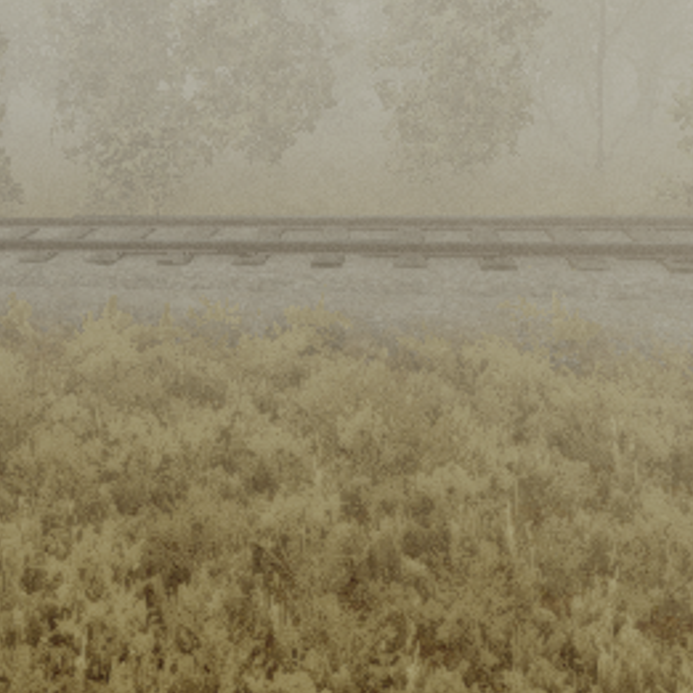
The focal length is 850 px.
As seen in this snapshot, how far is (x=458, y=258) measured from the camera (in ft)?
36.5

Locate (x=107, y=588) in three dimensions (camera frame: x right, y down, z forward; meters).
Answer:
(-1.45, 1.41, 5.11)

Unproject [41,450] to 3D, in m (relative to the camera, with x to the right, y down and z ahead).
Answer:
(-2.29, 0.77, 6.18)

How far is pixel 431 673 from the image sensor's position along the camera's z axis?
188 inches

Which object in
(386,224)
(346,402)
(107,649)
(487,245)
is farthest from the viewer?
(386,224)

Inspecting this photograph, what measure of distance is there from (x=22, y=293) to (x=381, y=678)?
7196 mm

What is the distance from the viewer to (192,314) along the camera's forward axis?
9453 millimetres

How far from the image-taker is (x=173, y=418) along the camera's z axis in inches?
297

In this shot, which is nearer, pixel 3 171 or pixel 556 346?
pixel 556 346

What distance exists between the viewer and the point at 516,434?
7.86m

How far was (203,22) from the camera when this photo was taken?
1634cm

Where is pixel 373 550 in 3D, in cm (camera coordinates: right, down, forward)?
(10, 127, 589)

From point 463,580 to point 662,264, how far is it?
6.55 meters

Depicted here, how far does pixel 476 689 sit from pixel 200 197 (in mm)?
12166

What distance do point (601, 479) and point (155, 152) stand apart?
12373mm

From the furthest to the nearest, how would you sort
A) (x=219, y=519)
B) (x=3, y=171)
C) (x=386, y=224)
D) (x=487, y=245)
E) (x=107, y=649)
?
(x=3, y=171) > (x=386, y=224) > (x=487, y=245) > (x=219, y=519) > (x=107, y=649)

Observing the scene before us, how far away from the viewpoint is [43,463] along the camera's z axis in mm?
6323

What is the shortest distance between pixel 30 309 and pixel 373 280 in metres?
4.09

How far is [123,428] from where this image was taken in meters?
7.12

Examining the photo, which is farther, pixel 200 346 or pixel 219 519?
pixel 200 346

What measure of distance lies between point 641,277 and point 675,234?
90.3 inches

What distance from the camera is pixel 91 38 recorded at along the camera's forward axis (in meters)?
18.3

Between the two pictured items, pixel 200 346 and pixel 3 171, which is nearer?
pixel 200 346
